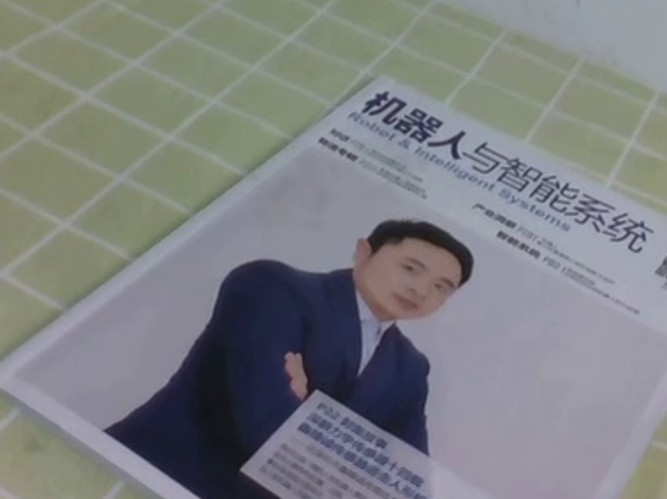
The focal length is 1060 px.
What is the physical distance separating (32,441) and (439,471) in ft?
0.486

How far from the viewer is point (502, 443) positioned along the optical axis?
16.31 inches

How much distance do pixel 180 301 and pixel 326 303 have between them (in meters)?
0.061

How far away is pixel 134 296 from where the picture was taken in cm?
43.5

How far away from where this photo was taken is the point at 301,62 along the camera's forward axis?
0.577 metres

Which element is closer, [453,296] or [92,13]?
[453,296]

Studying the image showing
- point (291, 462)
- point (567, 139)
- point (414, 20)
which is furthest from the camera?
point (414, 20)

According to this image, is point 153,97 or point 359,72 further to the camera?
point 359,72

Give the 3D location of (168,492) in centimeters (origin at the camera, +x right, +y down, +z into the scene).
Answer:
(-5.8, 8.5, 37.1)

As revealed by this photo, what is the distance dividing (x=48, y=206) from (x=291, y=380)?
5.31 inches

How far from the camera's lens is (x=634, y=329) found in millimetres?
476

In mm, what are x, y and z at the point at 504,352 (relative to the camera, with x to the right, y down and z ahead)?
(72, 44, 449)

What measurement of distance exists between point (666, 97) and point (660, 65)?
18mm

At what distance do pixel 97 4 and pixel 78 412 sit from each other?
27.0 cm

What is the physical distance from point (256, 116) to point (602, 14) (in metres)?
0.218

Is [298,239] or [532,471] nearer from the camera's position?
[532,471]

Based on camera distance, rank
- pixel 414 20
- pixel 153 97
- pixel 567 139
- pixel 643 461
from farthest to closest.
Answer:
1. pixel 414 20
2. pixel 567 139
3. pixel 153 97
4. pixel 643 461

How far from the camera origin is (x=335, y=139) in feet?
1.752

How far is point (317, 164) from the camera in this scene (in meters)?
0.518

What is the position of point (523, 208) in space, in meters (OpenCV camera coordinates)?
(0.093, -0.020, 0.523)

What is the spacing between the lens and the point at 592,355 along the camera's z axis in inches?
18.06

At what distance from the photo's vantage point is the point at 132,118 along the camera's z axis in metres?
0.515

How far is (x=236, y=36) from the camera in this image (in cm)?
58.3
